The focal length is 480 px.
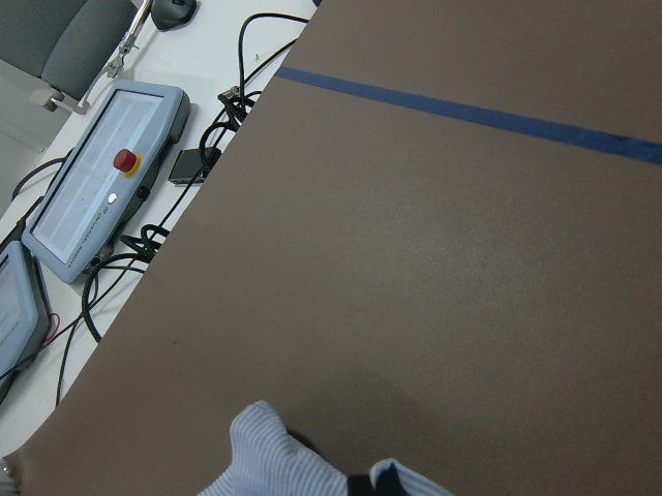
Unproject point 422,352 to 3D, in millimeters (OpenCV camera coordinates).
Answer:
(44, 51, 231)

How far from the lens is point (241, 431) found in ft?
0.725

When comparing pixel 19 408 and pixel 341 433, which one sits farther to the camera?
pixel 19 408

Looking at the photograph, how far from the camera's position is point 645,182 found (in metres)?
0.207

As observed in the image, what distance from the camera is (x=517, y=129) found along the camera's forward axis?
0.253 meters

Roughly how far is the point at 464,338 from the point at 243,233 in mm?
179

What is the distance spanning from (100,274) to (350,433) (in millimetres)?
494

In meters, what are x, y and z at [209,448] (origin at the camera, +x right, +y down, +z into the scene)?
(-0.071, 0.118, 0.278)

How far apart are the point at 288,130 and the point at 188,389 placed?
196 mm

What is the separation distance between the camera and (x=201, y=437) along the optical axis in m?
0.284

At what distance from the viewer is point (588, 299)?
20.1 cm

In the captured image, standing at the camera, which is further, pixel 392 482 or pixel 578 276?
pixel 578 276

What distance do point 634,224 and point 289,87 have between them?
0.886 feet

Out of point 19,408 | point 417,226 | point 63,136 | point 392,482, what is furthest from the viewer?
point 63,136

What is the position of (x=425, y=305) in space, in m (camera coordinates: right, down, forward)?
(0.047, 0.030, 0.240)

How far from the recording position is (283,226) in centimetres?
32.0

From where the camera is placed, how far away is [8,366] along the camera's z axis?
0.604 metres

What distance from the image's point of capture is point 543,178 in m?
0.234

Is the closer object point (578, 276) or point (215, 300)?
point (578, 276)

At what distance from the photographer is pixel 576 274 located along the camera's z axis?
0.207 metres

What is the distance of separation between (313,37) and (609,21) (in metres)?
0.221

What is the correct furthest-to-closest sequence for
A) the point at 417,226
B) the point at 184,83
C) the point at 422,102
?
the point at 184,83 > the point at 422,102 > the point at 417,226

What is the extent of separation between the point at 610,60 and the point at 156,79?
707 mm
